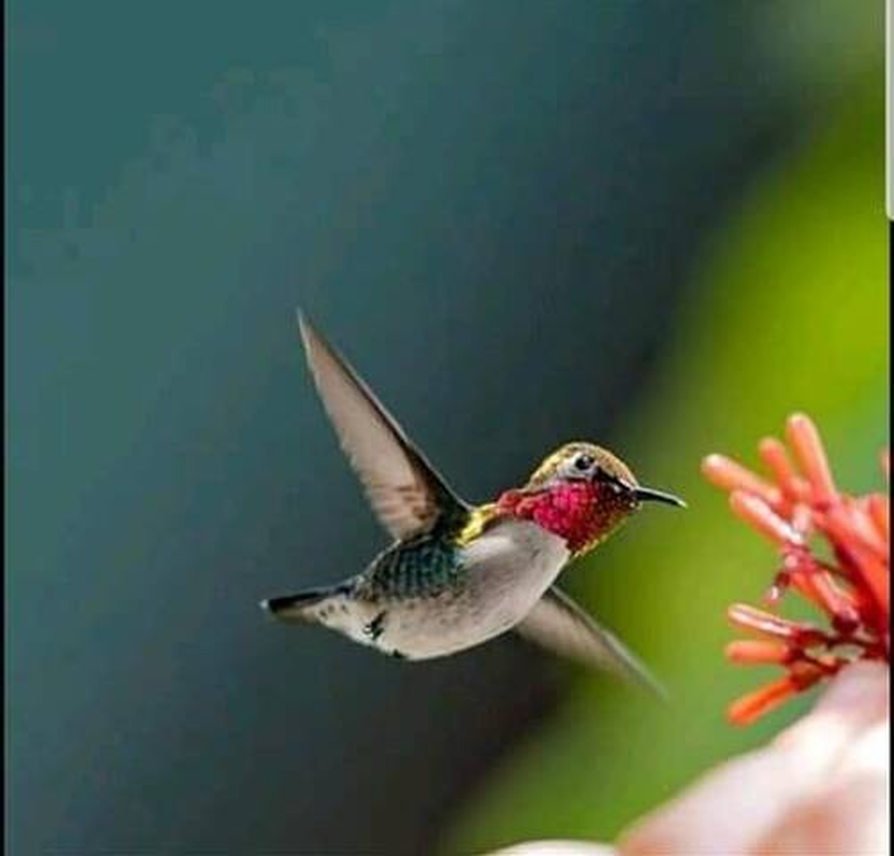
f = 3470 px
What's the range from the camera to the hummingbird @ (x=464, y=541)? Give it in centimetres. Roughly 44.7 cm.
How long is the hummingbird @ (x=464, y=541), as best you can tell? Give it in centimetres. Roughly 5.6 cm.
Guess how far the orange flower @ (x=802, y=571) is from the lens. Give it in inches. Roughly 17.0 in.
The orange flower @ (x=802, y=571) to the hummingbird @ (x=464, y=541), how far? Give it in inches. Roughly 1.8 in.
